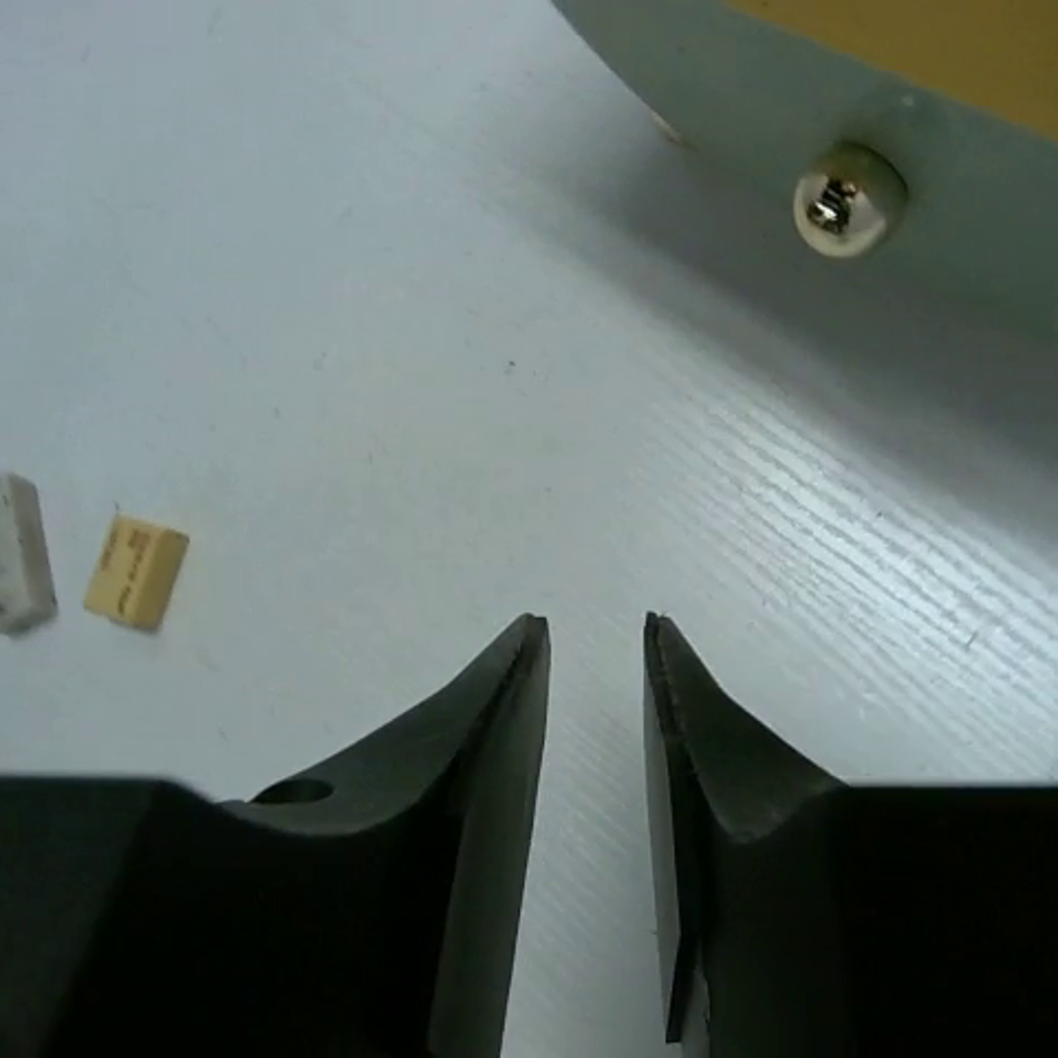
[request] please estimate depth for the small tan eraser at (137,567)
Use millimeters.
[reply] 273 millimeters
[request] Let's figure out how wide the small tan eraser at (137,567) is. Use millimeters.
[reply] 24 millimeters
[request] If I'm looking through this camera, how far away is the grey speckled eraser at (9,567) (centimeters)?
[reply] 29 centimeters
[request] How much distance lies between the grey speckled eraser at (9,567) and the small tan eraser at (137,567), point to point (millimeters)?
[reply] 57 millimeters
